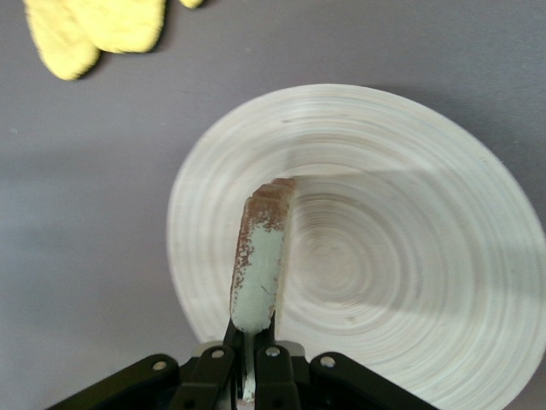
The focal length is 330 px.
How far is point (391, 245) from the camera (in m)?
0.258
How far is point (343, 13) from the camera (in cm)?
24.2
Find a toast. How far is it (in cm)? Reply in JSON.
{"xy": [260, 256], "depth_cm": 13.7}
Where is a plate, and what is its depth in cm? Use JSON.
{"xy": [409, 256], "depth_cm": 25.1}
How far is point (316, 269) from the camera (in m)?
0.296
